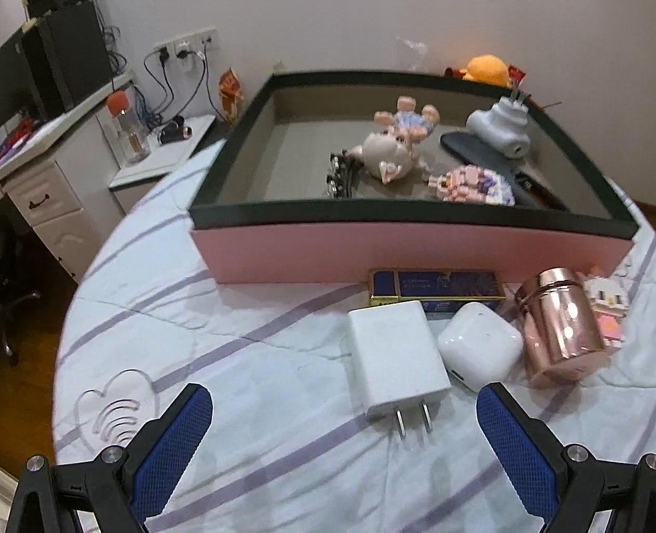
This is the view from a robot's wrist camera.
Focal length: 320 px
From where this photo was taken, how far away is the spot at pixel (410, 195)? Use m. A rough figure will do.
0.23 m.
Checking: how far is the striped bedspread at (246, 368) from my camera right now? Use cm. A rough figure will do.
16 cm.
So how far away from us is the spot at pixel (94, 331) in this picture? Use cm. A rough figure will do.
17 cm.
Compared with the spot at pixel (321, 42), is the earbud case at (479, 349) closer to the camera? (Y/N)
Y.
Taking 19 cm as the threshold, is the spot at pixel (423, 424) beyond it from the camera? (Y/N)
N.
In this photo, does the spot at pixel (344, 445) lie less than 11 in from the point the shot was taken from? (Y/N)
Y.
